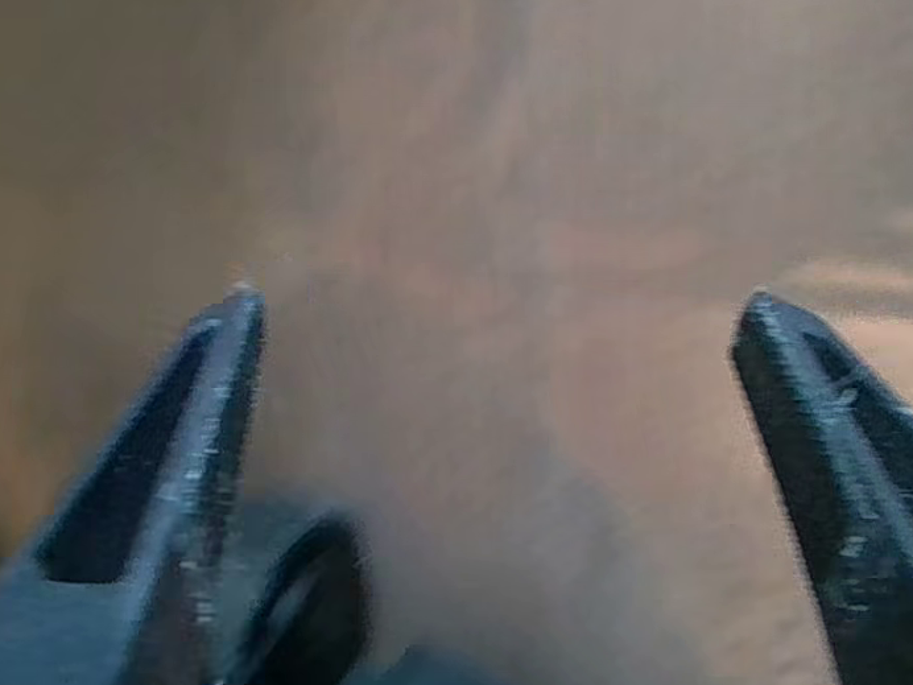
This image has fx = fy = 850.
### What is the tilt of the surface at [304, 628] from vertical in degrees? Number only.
2

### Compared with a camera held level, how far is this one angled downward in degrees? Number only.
44

